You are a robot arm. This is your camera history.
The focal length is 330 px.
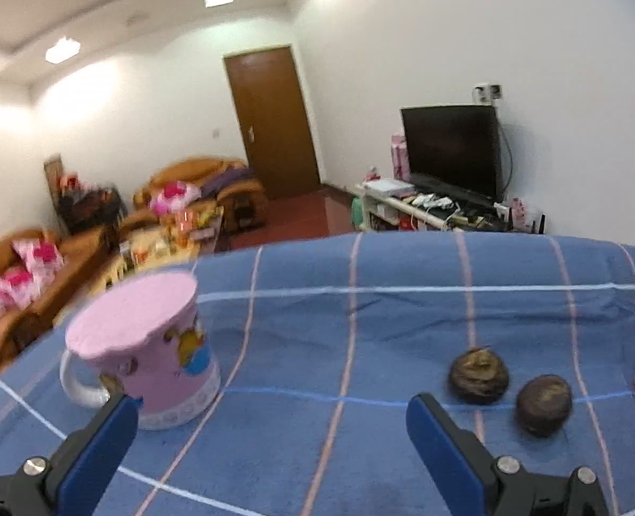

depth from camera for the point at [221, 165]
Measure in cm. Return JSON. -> {"estimate_cm": 359.2}
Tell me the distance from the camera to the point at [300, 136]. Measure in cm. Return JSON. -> {"estimate_cm": 412.8}
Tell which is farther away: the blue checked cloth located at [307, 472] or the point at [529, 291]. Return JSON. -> {"estimate": "point at [529, 291]"}
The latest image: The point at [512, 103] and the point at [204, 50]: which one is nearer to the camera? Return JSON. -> {"estimate": "point at [512, 103]"}
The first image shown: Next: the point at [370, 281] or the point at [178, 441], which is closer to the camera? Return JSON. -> {"estimate": "point at [178, 441]"}
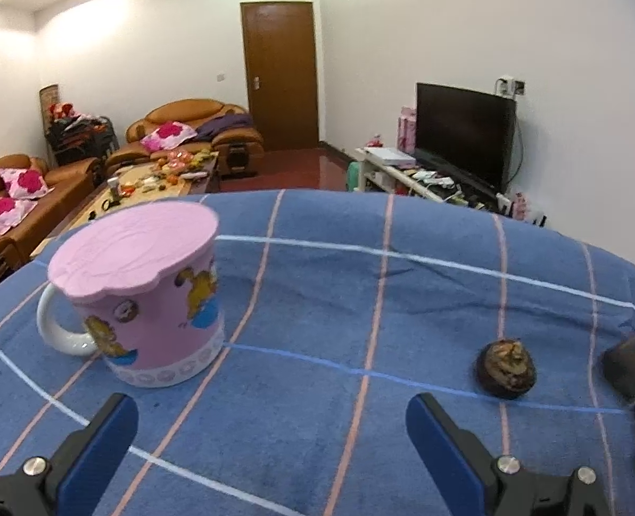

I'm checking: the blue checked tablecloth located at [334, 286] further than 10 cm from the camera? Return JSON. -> {"estimate": true}
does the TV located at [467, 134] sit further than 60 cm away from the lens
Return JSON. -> {"estimate": true}
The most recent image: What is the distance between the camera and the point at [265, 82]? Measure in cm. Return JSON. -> {"estimate_cm": 363.8}
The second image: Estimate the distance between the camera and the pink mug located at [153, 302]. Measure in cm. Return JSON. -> {"estimate_cm": 13.6}
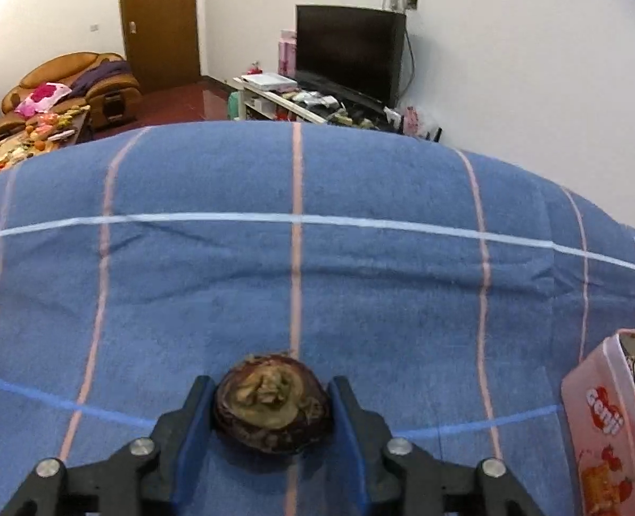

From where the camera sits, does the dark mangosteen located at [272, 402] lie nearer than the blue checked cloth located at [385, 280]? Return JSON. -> {"estimate": true}
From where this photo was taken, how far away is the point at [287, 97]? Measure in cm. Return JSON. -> {"estimate_cm": 155.6}
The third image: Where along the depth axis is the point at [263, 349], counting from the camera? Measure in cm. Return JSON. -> {"estimate_cm": 12.7}
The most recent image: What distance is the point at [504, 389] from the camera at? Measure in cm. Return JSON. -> {"estimate_cm": 13.2}
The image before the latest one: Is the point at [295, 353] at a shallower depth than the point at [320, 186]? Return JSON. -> {"estimate": true}
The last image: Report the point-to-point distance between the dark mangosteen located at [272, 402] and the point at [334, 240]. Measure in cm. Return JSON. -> {"estimate_cm": 7.2}
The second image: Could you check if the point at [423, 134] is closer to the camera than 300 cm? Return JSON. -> {"estimate": true}
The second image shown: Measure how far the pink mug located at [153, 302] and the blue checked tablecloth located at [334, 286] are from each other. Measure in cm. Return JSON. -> {"estimate_cm": 12.7}
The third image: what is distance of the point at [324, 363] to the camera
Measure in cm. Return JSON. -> {"estimate_cm": 12.7}
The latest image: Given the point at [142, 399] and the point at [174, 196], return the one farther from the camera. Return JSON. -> {"estimate": "point at [174, 196]"}
